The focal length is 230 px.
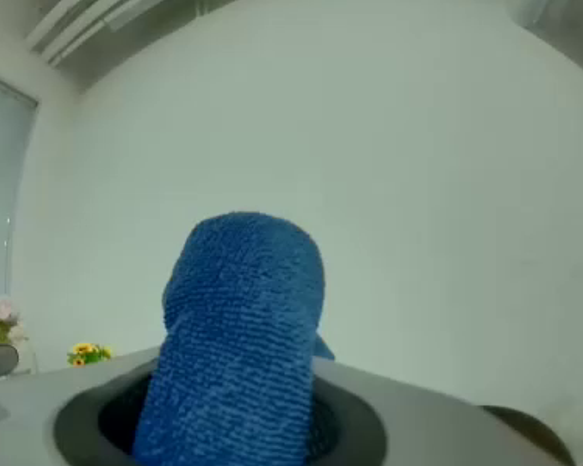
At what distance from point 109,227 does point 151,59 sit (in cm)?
101.8

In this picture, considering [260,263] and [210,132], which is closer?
[260,263]

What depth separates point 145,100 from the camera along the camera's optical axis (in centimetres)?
94.0

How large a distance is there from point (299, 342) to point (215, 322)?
0.027 metres

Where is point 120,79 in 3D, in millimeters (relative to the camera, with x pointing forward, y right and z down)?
(1028, -992, -974)

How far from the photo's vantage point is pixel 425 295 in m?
0.640

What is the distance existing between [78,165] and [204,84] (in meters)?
0.894

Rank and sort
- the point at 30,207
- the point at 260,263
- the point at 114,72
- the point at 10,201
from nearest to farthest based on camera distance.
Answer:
the point at 260,263 → the point at 10,201 → the point at 30,207 → the point at 114,72

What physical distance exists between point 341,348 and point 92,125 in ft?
5.532

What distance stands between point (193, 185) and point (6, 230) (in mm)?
1048

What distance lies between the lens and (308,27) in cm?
84.9

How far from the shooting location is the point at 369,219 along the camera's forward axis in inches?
27.40

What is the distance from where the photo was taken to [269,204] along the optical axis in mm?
746

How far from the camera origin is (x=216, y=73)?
88.0cm

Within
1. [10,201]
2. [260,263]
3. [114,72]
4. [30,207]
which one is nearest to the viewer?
[260,263]

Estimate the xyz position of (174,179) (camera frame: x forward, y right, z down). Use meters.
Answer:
(0.821, -0.446, -0.214)

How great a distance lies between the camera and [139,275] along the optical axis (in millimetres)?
778

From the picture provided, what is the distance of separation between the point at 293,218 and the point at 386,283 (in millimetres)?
327

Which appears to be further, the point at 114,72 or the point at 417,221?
the point at 114,72

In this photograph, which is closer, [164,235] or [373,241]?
[373,241]

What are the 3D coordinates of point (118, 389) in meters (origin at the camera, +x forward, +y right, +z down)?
(0.051, -0.049, 0.049)

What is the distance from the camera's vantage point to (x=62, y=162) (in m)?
0.965

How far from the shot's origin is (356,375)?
0.079 meters
